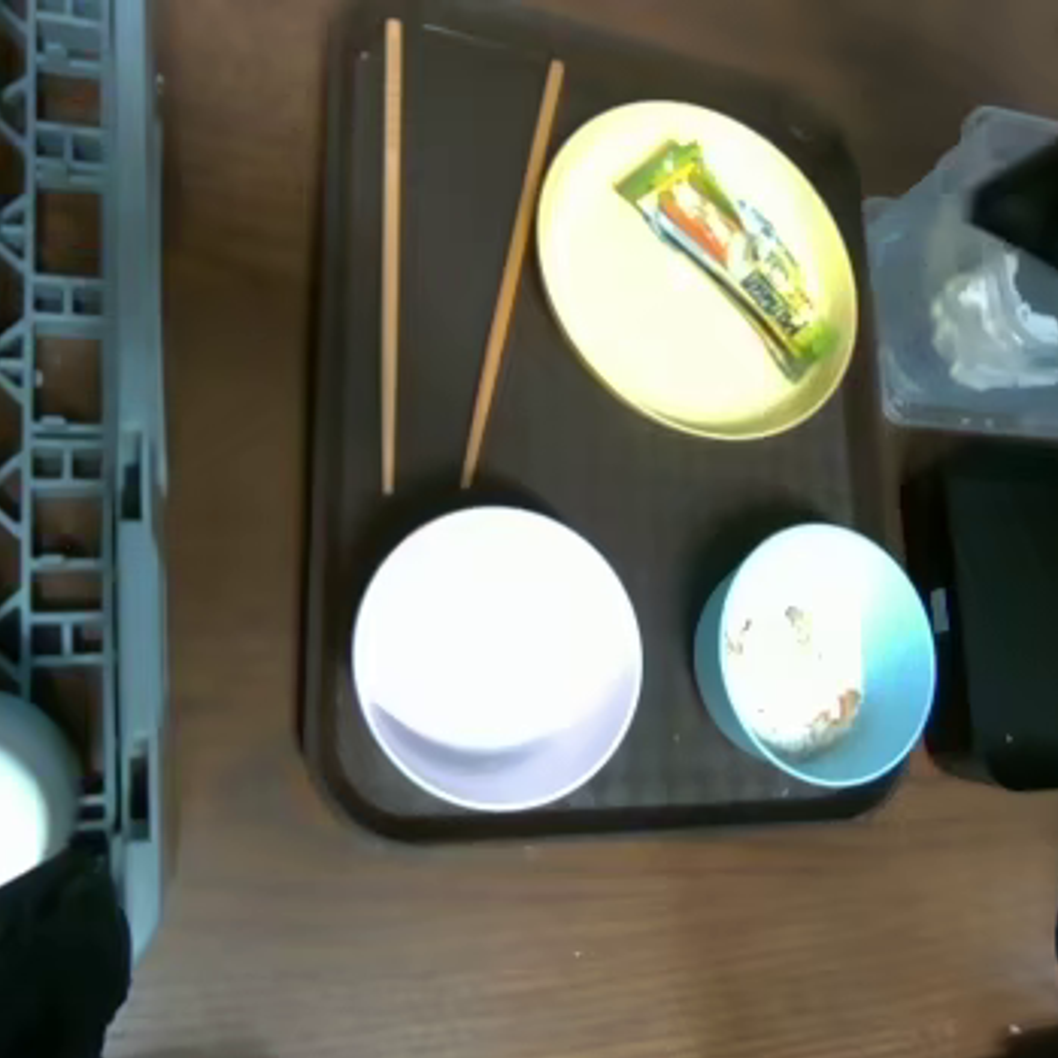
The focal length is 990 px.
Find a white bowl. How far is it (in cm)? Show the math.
Pixel: (498, 647)
Opposite edges: (430, 792), (563, 526)
Span in pixels = √((563 - 430)² + (792 - 526)²) = 297 px
Real span ≈ 12.0 cm
Distance = focal length × real span / span in pixels = 990 × 12.0 / 297 = 40.0 cm
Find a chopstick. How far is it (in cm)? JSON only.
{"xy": [553, 80], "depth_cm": 50.8}
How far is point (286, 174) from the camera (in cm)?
44.7
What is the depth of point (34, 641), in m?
0.361
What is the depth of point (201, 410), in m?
0.413
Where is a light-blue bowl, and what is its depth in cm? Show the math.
Pixel: (816, 565)
Opposite edges: (734, 572), (912, 750)
Span in pixels = √((912 - 734)² + (750 - 572)²) = 252 px
Real span ≈ 11.9 cm
Distance = focal length × real span / span in pixels = 990 × 11.9 / 252 = 46.8 cm
